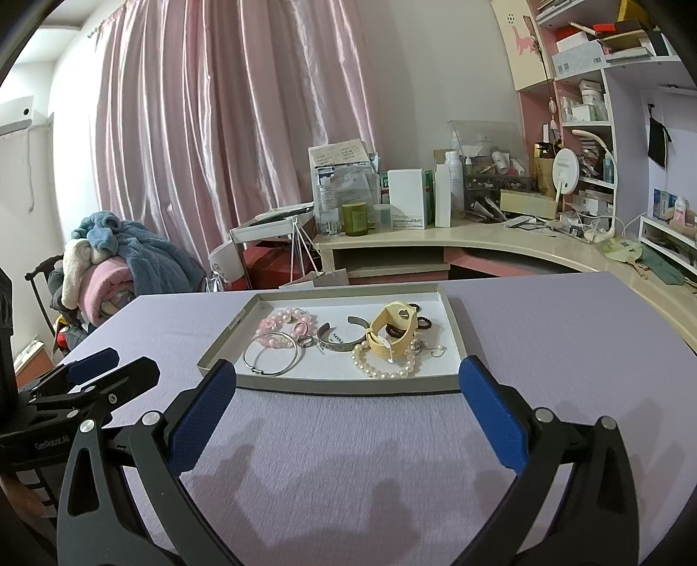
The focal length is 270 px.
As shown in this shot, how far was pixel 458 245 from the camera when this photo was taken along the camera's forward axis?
0.70 meters

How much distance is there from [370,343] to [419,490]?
167mm

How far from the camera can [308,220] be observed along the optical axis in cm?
77.5

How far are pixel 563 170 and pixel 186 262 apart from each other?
5.443 ft

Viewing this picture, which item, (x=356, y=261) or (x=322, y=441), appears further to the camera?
(x=356, y=261)

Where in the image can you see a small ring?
(305, 342)

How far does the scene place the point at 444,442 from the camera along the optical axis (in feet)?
0.61

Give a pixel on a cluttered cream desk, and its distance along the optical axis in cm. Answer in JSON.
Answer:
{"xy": [501, 244], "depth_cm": 63.2}

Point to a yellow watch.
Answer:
(392, 333)

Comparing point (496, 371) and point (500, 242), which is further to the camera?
point (500, 242)

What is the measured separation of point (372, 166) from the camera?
2.830 ft

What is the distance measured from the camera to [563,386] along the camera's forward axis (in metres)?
0.20

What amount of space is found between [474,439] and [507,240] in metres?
0.63

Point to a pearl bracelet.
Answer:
(384, 366)

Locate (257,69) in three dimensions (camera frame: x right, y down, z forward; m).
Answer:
(-0.371, -0.881, 0.799)

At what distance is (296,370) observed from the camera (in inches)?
11.63

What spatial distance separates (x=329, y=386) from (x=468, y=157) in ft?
3.17

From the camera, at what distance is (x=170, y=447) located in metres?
0.05

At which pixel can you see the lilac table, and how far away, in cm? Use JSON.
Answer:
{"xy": [566, 331], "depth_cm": 26.8}

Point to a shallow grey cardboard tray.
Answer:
(213, 356)

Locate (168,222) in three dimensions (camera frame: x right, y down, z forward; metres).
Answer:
(-0.950, -0.322, 1.169)

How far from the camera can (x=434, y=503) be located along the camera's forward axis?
138 mm

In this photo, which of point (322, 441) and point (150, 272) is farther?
point (150, 272)
